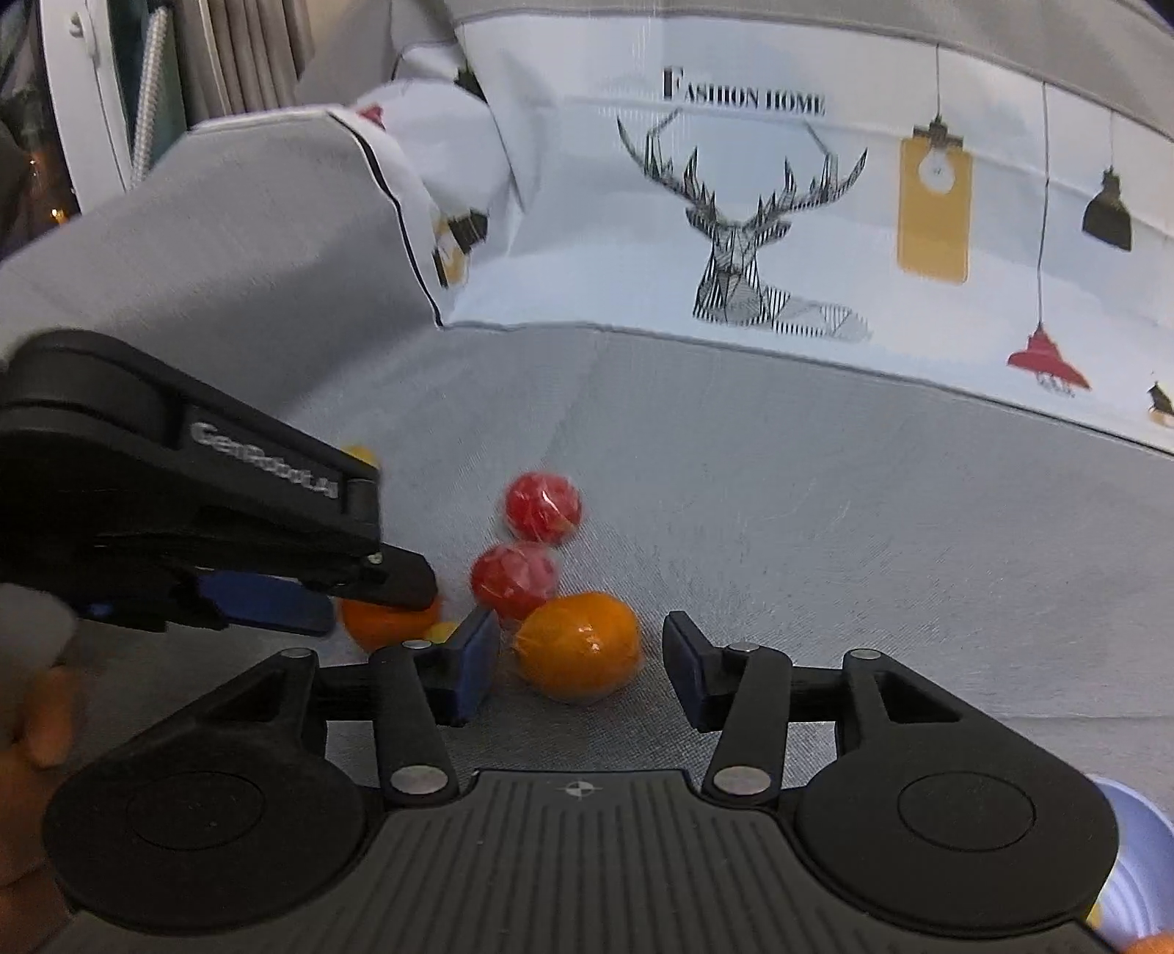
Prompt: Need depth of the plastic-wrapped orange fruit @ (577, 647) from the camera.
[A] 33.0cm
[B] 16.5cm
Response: B

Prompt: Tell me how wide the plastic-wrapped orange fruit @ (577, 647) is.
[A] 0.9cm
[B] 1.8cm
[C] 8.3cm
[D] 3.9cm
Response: D

